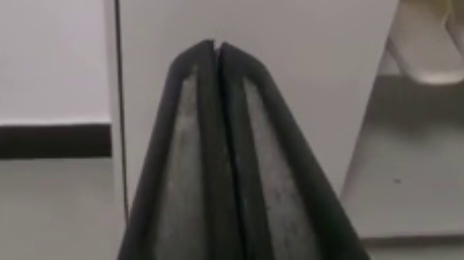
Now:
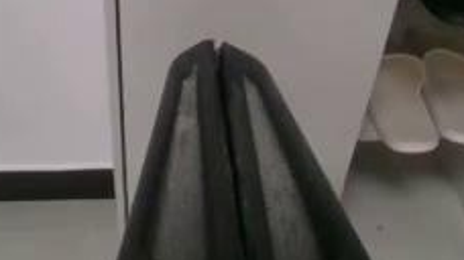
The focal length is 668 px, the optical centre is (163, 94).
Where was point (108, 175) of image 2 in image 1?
[105, 131]
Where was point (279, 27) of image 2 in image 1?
out of view
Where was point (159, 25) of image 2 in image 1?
out of view
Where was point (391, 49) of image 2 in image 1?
out of view
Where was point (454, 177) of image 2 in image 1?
out of view
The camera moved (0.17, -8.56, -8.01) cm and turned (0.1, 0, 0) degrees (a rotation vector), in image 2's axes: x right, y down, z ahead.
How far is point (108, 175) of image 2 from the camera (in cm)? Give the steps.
In image 1: (105, 131)
Lens distortion: small
Without the rotation = (105, 131) rotated by (-0.1, 0, 0) degrees = (105, 132)
Shift in y = 132 − 175 = -43 px
Pixels from centre = 132 − 94 = 38 px
Depth = (focal length × move down − pixels from centre × move ahead) ÷ shift = (668 × (-8.56) − 38 × (-8.01)) ÷ (-43) = (-5718.08 − (-304.38)) ÷ (-43) = -5413.7 ÷ (-43) = 125.9 cm
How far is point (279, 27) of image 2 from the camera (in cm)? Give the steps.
In image 1: out of view, so can't triangulate
Depth ≈ 66.2 cm
